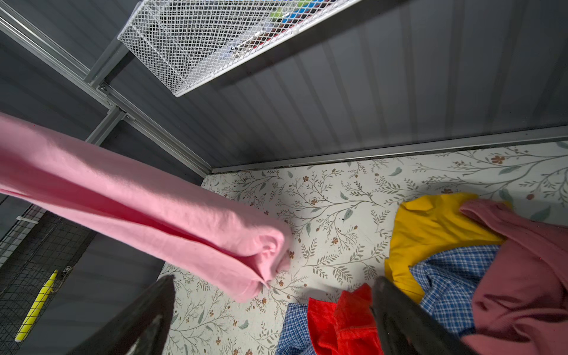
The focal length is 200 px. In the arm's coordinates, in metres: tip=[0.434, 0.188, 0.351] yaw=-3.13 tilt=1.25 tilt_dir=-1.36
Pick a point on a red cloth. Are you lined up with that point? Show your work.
Red cloth: at (342, 326)
Going straight down, the gripper lands at: (367, 330)
Offset right in the image: about -0.031 m
Offset up in the image: about 0.006 m
Image right, in the arm's axes = (cos(yaw), sin(yaw)) = (cos(-3.13), sin(-3.13)) = (-1.000, -0.012)
Image up, in the arm's axes = (-sin(yaw), cos(yaw)) = (0.012, -1.000)
Move = offset right * image right + offset up * image up = -0.031 * (-1.000, -0.012) + 0.006 * (0.012, -1.000) = (0.031, -0.006) m
New position = tip + move = (0.434, 0.188) + (0.031, -0.006) = (0.465, 0.182) m
Distance to move = sqrt(0.031^2 + (-0.006)^2) = 0.032 m
Lined up (within 0.02 m)? 0.032 >= 0.02, so no
